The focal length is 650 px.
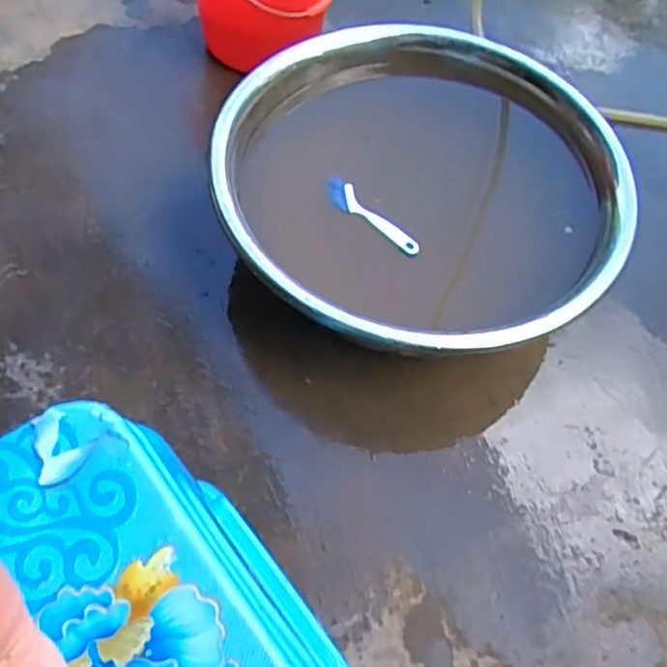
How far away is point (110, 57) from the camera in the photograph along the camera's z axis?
129.6cm

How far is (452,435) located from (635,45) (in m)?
1.136

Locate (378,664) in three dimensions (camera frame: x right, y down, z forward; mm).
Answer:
(55, 406, 797)

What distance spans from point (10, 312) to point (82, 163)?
32.9 centimetres

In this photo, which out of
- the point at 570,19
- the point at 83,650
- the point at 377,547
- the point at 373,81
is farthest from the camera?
the point at 570,19

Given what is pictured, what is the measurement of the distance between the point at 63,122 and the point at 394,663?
1.080 m

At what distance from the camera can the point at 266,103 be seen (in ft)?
3.343

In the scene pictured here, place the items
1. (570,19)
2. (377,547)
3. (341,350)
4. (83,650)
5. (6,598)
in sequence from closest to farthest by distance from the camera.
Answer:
(6,598), (83,650), (377,547), (341,350), (570,19)

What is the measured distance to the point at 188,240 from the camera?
42.24 inches

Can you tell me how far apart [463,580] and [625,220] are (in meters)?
0.535

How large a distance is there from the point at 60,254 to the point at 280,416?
0.453 m

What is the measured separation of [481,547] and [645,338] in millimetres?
445

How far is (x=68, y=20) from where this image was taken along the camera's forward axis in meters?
1.315

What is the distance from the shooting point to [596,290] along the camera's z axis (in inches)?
33.57

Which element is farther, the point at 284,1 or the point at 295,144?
the point at 284,1

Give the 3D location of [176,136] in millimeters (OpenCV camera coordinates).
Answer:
(-296, -370, 1225)

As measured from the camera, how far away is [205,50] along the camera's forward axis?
1.277 m

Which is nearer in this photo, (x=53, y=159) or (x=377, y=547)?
(x=377, y=547)

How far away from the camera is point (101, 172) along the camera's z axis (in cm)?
116.7

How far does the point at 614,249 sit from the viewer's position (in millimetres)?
882

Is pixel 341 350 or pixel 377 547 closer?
pixel 377 547

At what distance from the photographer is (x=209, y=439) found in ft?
2.991

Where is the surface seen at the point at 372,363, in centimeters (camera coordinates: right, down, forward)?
(5.7, 4.5, 95.5)
